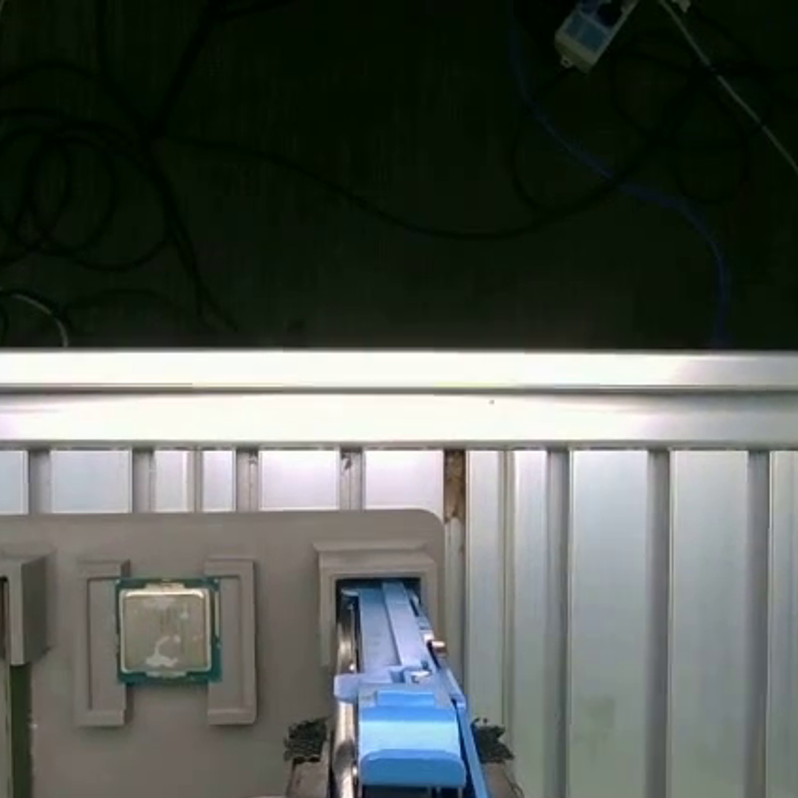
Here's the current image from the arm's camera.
Prompt: Any idea how wide the square processor chip at (165, 614) is?
[a] 3.5 cm
[b] 6.9 cm
Response: [a] 3.5 cm

Prompt: The square processor chip at (165, 614) is how far from the camera?
[a] 26.5 cm
[b] 17.5 cm
Response: [a] 26.5 cm

